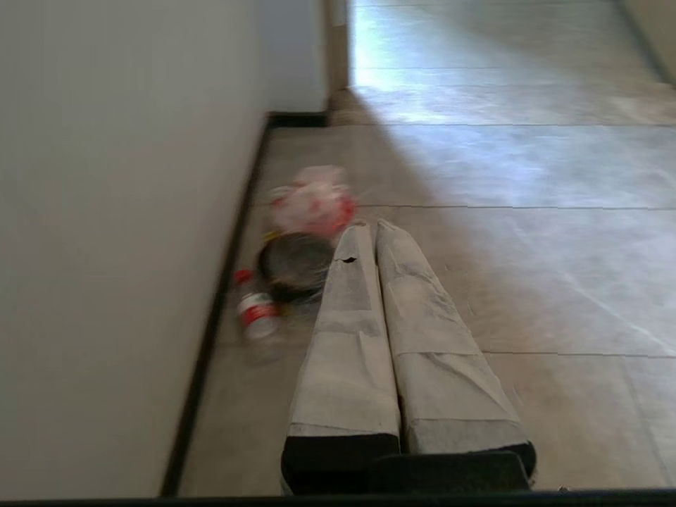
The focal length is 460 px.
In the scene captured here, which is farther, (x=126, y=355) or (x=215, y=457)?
(x=215, y=457)

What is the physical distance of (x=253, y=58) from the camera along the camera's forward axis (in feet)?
3.906

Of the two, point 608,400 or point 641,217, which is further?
point 641,217

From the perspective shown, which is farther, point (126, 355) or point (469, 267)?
point (469, 267)

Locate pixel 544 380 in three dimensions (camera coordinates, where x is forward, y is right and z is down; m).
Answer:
(0.824, 0.371, 0.228)

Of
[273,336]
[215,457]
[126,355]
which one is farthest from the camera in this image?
[273,336]

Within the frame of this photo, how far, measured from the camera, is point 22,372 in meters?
0.403

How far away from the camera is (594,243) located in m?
1.046

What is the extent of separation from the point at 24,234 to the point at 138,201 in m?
0.215

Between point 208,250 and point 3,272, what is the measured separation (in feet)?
1.675

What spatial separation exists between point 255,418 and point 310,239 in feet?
1.232

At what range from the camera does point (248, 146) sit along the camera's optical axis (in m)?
1.172

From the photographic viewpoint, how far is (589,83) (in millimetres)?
1545

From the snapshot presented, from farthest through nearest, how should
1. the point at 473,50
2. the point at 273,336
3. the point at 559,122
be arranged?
the point at 473,50
the point at 559,122
the point at 273,336

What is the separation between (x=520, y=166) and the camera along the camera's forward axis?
4.098 feet

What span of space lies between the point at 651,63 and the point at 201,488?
75.21 inches

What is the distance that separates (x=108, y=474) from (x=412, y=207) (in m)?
0.853

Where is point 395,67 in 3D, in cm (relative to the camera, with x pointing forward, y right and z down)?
(168.0, 20.8, -67.4)

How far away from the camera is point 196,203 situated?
0.827 m

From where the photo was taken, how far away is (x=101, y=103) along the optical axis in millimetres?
523

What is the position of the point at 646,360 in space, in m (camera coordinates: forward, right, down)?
(0.842, 0.567, 0.197)

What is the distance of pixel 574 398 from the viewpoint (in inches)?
31.38

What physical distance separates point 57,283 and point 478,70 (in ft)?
5.162
